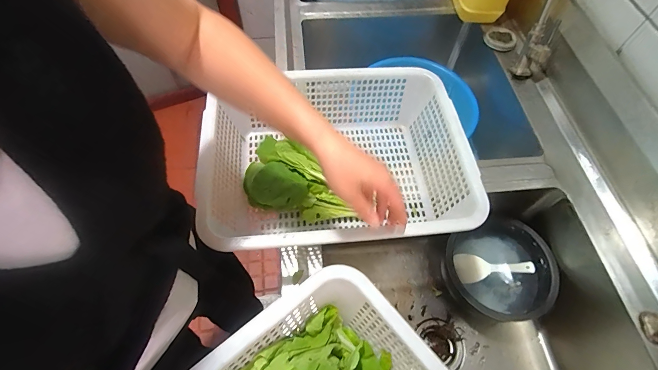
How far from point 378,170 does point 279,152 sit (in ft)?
1.059

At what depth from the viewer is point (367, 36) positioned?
1.005 m

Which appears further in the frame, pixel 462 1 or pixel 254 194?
pixel 462 1

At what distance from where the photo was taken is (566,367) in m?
0.754

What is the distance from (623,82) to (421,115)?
0.418 m

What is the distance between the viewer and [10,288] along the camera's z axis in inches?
7.51

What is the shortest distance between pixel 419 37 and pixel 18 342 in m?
1.063

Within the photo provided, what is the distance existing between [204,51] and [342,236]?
0.288 metres

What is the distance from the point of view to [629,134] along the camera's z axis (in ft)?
2.123

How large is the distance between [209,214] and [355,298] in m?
0.243

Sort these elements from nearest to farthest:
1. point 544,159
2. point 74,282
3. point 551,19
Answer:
point 74,282 → point 544,159 → point 551,19

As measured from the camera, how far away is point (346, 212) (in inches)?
24.19

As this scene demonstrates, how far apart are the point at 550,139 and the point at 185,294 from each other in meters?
0.787

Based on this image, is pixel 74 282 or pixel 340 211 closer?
pixel 74 282

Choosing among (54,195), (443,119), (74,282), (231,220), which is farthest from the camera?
(443,119)

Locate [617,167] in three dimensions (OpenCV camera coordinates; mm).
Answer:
(582, -35, 678)

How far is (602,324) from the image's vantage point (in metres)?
0.692

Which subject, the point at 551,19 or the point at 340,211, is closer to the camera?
the point at 340,211

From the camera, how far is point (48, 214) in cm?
20.8

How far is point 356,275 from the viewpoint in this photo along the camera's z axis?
0.437m

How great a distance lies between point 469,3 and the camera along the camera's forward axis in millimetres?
929

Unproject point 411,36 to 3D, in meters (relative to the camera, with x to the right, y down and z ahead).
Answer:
(0.246, -0.442, 1.002)

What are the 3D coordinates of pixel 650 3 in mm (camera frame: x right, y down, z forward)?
(632, -357, 661)
